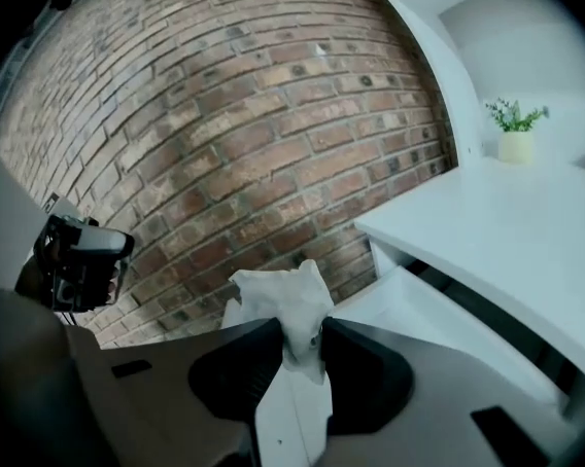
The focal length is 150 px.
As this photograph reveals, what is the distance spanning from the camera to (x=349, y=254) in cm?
41.2

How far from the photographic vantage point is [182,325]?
37.7 centimetres

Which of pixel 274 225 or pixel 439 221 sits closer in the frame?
pixel 439 221

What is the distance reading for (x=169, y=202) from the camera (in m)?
0.292

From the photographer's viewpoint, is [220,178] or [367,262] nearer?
[220,178]

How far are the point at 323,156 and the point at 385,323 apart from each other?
376mm

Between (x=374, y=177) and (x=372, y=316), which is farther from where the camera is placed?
(x=374, y=177)

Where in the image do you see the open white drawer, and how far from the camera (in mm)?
[410, 298], 239 mm

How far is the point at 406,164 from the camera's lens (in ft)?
1.214

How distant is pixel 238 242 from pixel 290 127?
276 mm

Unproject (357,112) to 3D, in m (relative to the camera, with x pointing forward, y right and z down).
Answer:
(0.310, 0.154, -0.298)

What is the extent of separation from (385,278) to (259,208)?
294mm

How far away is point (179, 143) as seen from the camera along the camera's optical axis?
0.867 ft

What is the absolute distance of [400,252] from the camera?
0.885 feet

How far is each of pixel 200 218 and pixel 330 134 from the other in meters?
0.342

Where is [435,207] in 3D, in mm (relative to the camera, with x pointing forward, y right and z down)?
(177, 208, -41)

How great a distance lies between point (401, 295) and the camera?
0.860 feet

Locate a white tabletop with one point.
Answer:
[516,236]

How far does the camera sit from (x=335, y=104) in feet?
0.975
